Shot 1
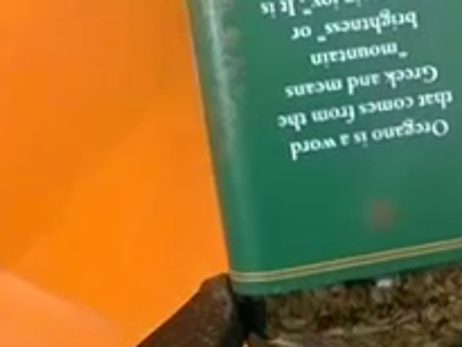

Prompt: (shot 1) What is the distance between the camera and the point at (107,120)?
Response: approx. 15.1cm

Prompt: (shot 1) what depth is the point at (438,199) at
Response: approx. 9.0cm

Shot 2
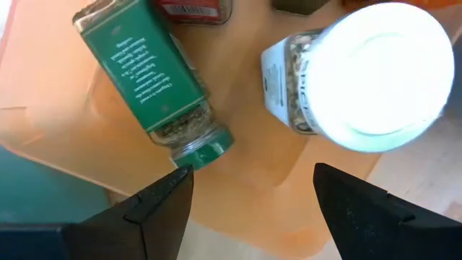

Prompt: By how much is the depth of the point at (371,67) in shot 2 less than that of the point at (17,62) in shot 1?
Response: 7.9cm

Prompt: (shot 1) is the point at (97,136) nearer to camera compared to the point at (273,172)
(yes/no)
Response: no

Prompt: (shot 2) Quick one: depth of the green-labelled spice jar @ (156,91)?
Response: approx. 13.5cm

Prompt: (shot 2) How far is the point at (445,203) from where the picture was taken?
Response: approx. 20.4cm

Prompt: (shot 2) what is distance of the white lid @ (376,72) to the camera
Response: approx. 7.0cm

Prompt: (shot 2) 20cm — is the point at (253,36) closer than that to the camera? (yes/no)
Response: yes

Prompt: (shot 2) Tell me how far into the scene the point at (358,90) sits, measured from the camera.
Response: approx. 7.0cm

